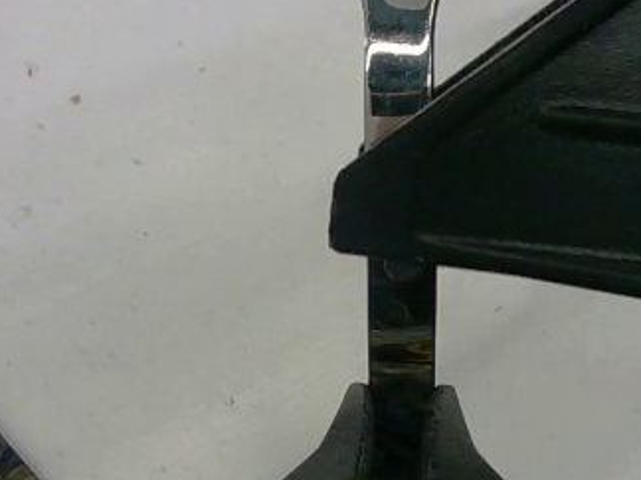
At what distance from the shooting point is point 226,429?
36.8 centimetres

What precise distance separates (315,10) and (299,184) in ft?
0.42

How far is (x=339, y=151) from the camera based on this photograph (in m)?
0.46

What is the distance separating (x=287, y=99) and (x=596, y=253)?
1.212 ft

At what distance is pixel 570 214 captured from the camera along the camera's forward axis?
4.36 inches

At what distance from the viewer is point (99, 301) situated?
0.39m

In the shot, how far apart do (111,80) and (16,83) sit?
0.05 meters

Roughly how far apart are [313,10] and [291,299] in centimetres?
19.8

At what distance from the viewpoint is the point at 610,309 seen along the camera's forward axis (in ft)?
1.46

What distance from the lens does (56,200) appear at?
1.334 feet

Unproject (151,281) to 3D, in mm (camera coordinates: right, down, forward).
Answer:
(-81, 21, 396)

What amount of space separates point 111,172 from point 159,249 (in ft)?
0.16

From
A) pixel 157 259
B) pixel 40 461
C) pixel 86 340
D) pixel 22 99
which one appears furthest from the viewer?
pixel 22 99

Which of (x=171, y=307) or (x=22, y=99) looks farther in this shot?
(x=22, y=99)

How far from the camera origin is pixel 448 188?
0.12 m

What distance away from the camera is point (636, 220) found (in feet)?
0.35

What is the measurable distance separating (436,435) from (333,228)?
0.115ft

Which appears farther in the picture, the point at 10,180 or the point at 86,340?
the point at 10,180

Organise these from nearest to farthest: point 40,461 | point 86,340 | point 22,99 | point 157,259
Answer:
1. point 40,461
2. point 86,340
3. point 157,259
4. point 22,99

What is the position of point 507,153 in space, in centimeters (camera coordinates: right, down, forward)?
(2.7, -1.3, 11.2)

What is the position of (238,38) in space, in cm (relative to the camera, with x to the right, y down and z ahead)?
(-4.6, -11.8, 47.9)

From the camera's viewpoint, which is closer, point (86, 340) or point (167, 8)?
point (86, 340)

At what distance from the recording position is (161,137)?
436mm
